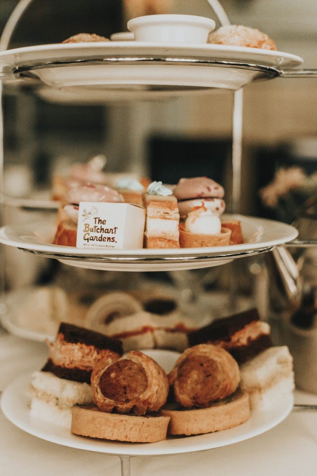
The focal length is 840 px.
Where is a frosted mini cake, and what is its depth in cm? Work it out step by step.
Pixel: (161, 217)
Endpoints: (157, 182), (163, 247)
Span in the image = sqrt((163 - 157)**2 + (247 - 182)**2) = 65 px
Actual span ~ 4.8 cm
Distance from the camera = focal length * actual span / span in the image = 840 * 4.8 / 65 = 62.0 cm
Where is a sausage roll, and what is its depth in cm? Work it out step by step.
Pixel: (130, 384)
Endpoints: (91, 384), (167, 384)
Span in the image = 167 - 91 = 76 px
Actual span ~ 5.5 cm
Distance from the camera = focal length * actual span / span in the image = 840 * 5.5 / 76 = 60.8 cm
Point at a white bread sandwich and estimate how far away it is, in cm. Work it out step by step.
Pixel: (268, 377)
Endpoints: (251, 407), (285, 345)
Span in the image = sqrt((285 - 251)**2 + (407 - 345)**2) = 71 px
Actual span ~ 5.6 cm
Distance from the camera = focal length * actual span / span in the image = 840 * 5.6 / 71 = 66.3 cm
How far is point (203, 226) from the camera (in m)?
0.619
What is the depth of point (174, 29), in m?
0.588
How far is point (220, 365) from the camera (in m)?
0.636
